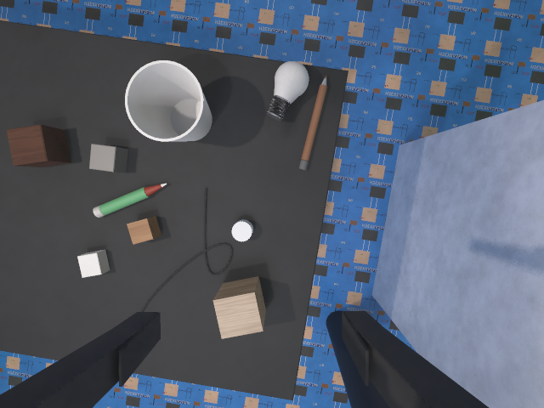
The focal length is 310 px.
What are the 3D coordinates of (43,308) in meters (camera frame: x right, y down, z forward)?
(-0.358, 0.165, 0.480)

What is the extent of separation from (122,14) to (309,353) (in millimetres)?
1343

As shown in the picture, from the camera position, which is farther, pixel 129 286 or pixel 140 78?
pixel 129 286

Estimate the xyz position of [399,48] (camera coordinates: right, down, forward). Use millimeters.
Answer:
(424, -514, 1013)

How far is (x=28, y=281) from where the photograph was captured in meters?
0.478

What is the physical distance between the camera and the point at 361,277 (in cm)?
107.2

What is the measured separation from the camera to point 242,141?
1.479 ft

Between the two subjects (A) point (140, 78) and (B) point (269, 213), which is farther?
(B) point (269, 213)

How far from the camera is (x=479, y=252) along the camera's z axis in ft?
1.813

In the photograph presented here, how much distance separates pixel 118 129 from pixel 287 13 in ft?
2.681

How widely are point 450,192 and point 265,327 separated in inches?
19.90

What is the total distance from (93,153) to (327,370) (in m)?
1.051

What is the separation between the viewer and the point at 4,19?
3.445 ft

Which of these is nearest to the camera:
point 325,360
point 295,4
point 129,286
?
point 129,286

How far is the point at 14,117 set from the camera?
46.0 centimetres

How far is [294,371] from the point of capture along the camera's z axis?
0.474m

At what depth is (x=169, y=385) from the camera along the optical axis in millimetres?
1126
